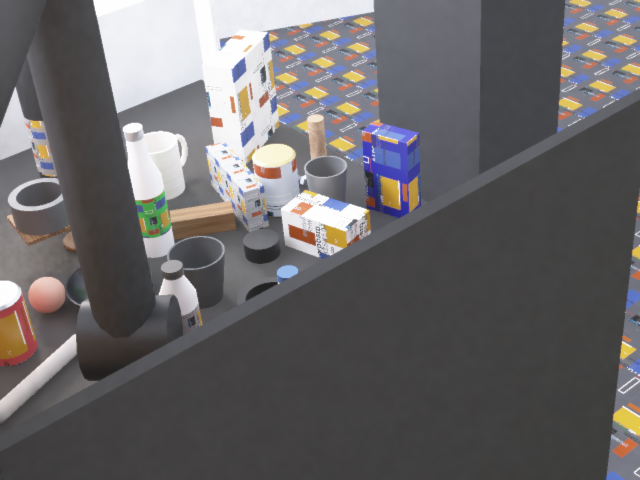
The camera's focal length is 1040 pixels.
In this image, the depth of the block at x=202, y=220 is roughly 1.77 metres.
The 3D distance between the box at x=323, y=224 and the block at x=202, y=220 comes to 0.23 metres.
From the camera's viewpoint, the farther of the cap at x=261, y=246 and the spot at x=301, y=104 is the spot at x=301, y=104.
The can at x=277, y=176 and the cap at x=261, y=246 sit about 0.14 metres from each other.
